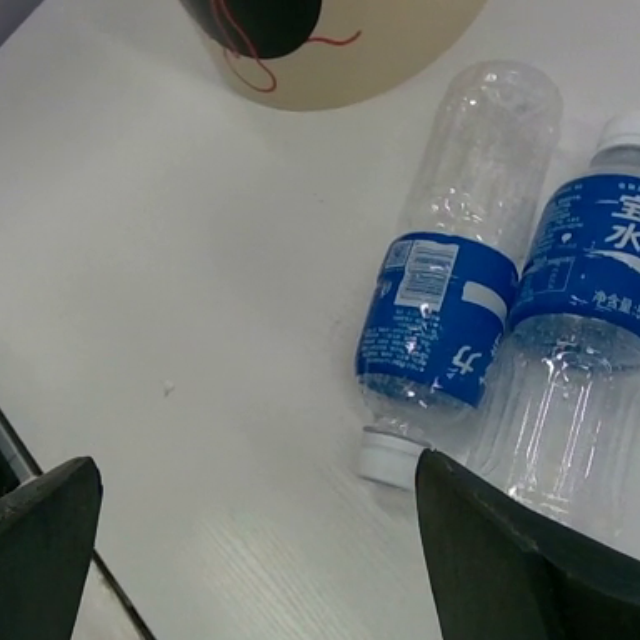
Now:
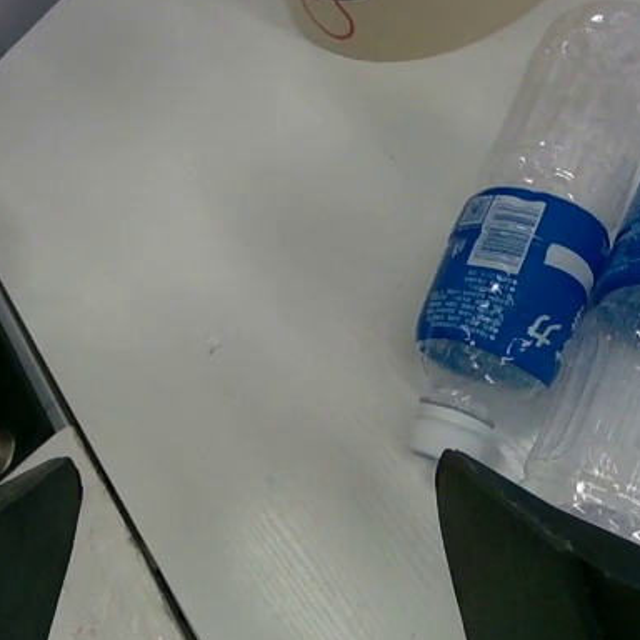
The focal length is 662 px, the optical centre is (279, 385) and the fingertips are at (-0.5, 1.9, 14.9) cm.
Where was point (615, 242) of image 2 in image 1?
[523, 275]
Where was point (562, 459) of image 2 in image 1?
[492, 472]
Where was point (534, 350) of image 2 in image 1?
[459, 377]
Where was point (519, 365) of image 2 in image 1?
[447, 392]
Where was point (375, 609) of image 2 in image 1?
[339, 623]
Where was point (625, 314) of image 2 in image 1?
[534, 341]
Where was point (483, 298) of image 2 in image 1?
[411, 334]
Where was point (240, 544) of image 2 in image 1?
[208, 574]
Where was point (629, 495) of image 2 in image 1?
[549, 503]
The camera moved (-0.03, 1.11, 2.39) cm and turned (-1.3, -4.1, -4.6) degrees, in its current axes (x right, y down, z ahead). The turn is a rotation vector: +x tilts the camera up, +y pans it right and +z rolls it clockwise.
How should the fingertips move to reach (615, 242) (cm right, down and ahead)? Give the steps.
In image 1: (523, 275)
Lens distortion: small
With the camera's turn undone = (523, 275) rotated by (1.3, 4.1, 4.6) degrees = (588, 279)
Shift in y = 279 − 242 = 37 px
Pixels from centre = 279 − 385 = -106 px
Depth = (focal length × move down − pixels from centre × move ahead) ÷ shift = (662 × 1.11 − (-106) × 2.39) ÷ 37 = (734.82 − (-253.34)) ÷ 37 = 988.16 ÷ 37 = 26.7 cm
Right of the camera ≈ 13.7 cm
Down from the camera ≈ -5.8 cm
Offset = (right, down, depth) − fingertips = (13.7, -5.8, 26.7) − (-0.5, 1.9, 14.9) = (14.2, -7.7, 11.8) cm
Between the fingers? no
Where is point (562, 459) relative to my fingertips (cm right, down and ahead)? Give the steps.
In image 1: (492, 472)
Lens distortion: small
With the camera's turn undone = (492, 472) rotated by (1.3, 4.1, 4.6) degrees = (537, 478)
Shift in x = 537 − 562 = -25 px
Pixels from centre = 537 − 279 = 258 px
Depth = (focal length × move right − pixels from centre × move ahead) ÷ shift = (662 × (-0.03) − 258 × 2.39) ÷ (-25) = (-19.86 − 616.62) ÷ (-25) = -636.48 ÷ (-25) = 25.5 cm
Right of the camera = (x − centre x) × depth ÷ focal length = (562 − 279) × 25.5 ÷ 662 = 10.9 cm
Down from the camera = (y − centre y) × depth ÷ focal length = (459 − 385) × 25.5 ÷ 662 = 2.9 cm
Offset = (right, down, depth) − fingertips = (10.9, 2.9, 25.5) − (-0.5, 1.9, 14.9) = (11.4, 1.0, 10.6) cm
Between the fingers? no
